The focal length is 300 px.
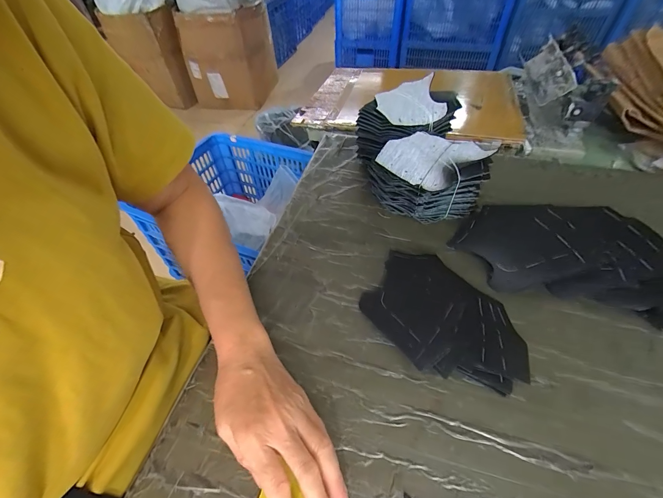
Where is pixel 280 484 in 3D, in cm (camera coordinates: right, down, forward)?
(-3.8, 17.5, 22.4)

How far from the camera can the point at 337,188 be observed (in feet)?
1.631

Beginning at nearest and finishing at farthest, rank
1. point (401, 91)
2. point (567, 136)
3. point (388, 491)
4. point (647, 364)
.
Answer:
point (388, 491) < point (647, 364) < point (401, 91) < point (567, 136)

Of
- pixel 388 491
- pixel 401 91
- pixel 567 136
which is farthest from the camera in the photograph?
pixel 567 136

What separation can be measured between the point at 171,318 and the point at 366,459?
0.258 m

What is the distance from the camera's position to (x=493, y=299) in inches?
14.20

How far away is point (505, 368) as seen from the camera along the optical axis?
30.7 cm

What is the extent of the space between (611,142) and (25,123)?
89.4 centimetres

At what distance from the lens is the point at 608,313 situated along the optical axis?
0.344 m

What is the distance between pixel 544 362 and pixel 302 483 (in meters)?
0.268

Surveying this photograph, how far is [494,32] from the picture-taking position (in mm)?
2032

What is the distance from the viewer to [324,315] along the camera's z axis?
13.95 inches

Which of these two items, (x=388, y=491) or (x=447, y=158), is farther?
(x=447, y=158)

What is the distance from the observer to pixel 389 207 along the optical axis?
45.7 cm

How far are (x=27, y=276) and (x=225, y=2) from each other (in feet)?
7.915

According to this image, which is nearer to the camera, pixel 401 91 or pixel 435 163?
pixel 435 163

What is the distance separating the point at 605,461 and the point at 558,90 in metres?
0.608

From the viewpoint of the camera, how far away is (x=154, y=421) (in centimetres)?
30.6

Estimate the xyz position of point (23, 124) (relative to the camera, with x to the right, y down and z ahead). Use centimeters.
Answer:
(-16.3, -6.6, 16.0)

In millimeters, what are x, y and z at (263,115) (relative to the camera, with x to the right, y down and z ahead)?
(-241, -476, 1075)

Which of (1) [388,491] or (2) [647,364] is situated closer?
(1) [388,491]

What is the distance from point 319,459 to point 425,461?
0.323 feet

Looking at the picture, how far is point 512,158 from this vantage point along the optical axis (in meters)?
0.529
